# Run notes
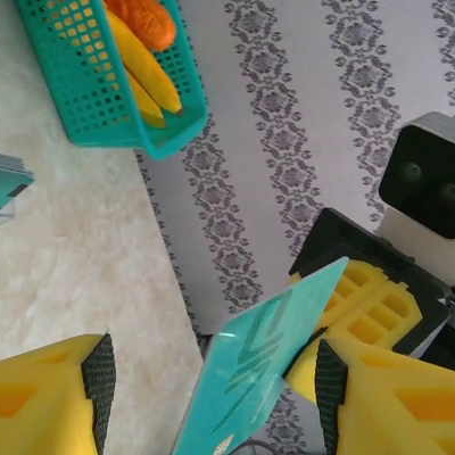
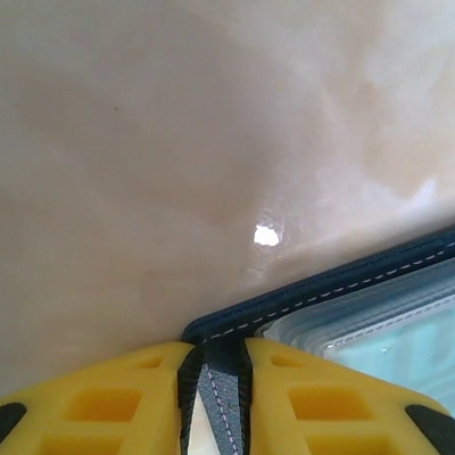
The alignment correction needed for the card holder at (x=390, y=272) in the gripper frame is 3.6 centimetres right and 1.7 centimetres up.
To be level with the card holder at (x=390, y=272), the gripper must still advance 0.7 centimetres.
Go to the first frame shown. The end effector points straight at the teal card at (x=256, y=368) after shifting 1.2 centimetres right and 2.9 centimetres down.
